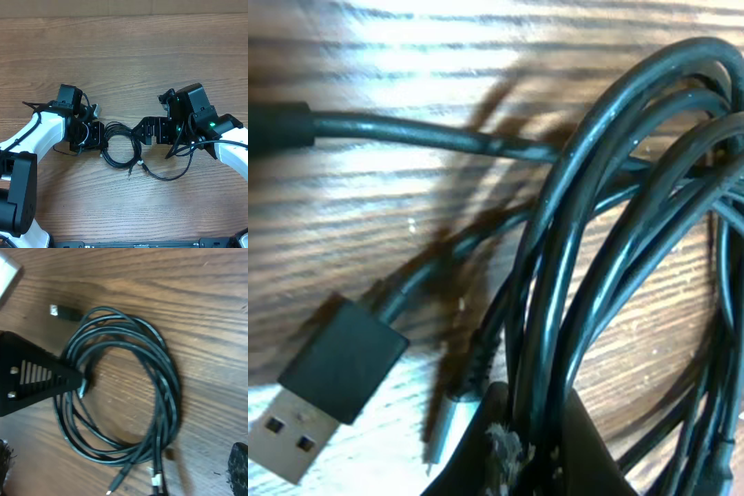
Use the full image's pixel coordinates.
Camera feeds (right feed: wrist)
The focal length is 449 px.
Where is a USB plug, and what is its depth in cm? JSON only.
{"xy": [327, 379], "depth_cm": 7.7}
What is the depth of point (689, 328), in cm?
15.4
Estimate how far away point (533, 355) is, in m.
0.078
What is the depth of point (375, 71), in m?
0.074
